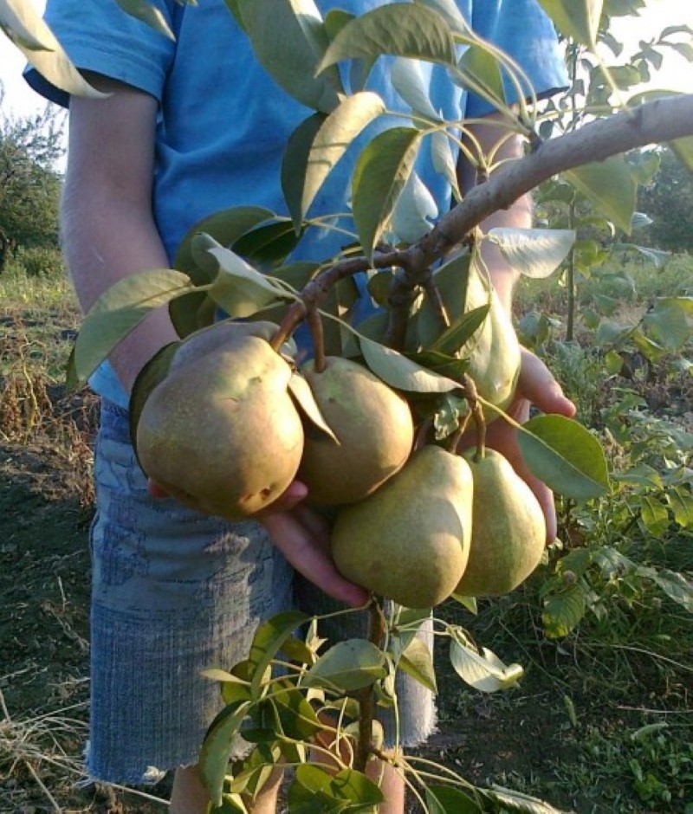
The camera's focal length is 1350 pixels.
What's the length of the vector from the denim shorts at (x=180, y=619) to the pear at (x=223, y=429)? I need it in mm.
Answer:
It comes to 500 millimeters.
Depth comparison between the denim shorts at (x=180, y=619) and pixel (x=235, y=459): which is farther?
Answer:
That would be the denim shorts at (x=180, y=619).
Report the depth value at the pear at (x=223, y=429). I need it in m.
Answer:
0.71 meters from the camera.
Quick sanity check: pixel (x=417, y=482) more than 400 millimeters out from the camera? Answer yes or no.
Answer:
yes
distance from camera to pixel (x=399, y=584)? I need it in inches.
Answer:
Approximately 30 inches.
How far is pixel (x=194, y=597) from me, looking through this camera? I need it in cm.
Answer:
Maybe 117 centimeters.
